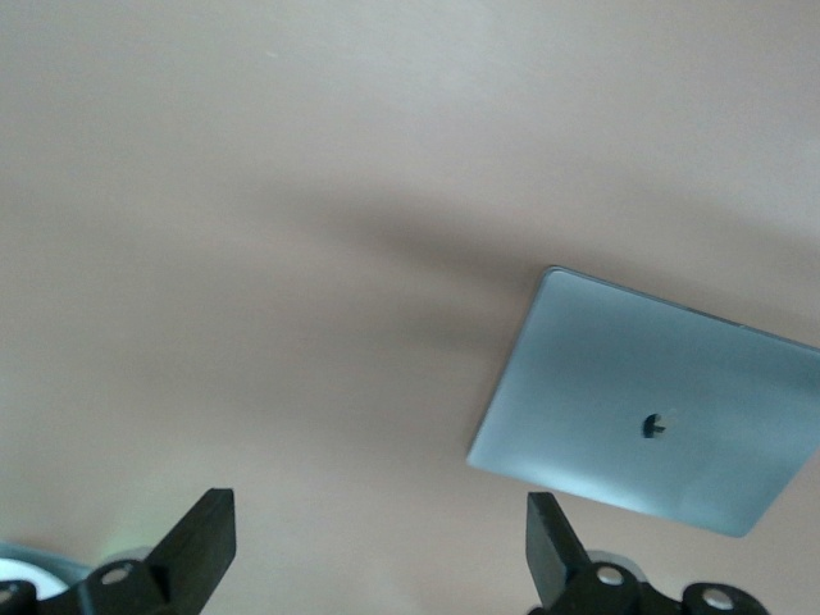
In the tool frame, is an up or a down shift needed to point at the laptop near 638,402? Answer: down
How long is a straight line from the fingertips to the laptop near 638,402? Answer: 35.8 centimeters
